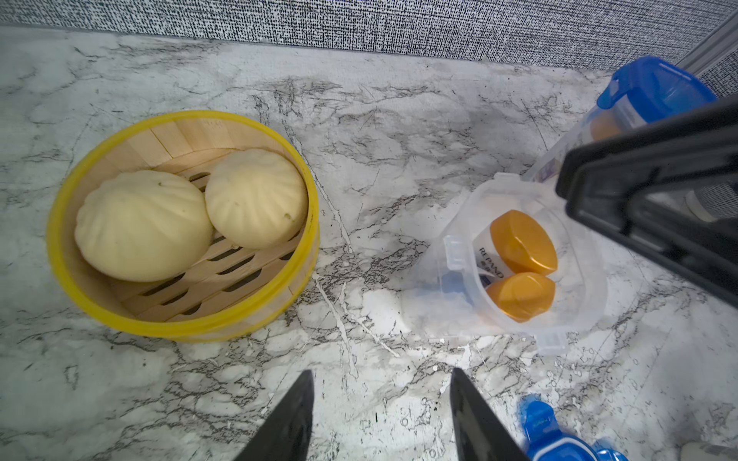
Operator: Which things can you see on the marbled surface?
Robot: I can see a round steamer with two pale buns, an open clear tub holding orange pieces, a blue-lidded container and a blue object near the bottom edge.
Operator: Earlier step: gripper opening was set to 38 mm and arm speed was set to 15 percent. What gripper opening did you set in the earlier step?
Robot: 38 mm
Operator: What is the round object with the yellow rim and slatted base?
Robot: It is a steamer basket.
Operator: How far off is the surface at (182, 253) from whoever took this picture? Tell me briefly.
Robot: The surface at (182, 253) lies at roughly 6.9 in from the camera.
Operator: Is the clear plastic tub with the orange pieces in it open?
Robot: Yes, it is open.
